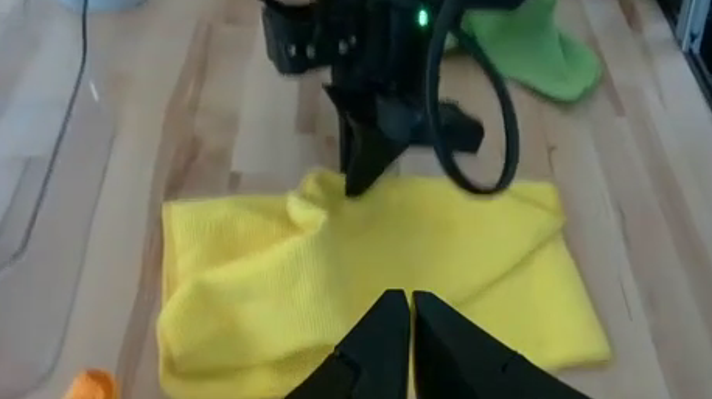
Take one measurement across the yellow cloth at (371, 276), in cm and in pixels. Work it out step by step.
Physical size ≈ 28.5 cm
Edges: (162, 300), (567, 255)
Size in pixels = √((567 − 162)² + (300 − 255)²) = 407 px
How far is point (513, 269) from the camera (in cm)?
36.6
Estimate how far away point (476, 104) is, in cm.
45.4
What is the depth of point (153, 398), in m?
0.290
